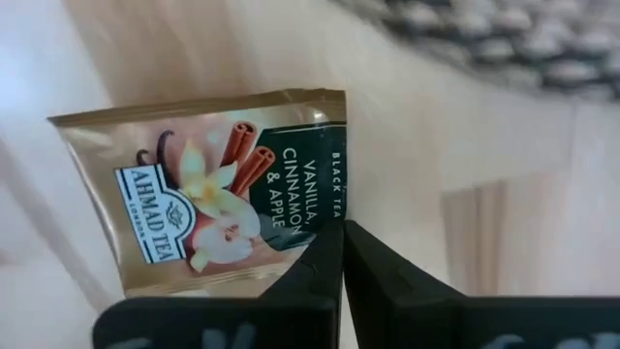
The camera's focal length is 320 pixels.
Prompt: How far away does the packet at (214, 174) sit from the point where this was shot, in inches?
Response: about 3.5in

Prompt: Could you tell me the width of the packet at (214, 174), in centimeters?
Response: about 7.3cm

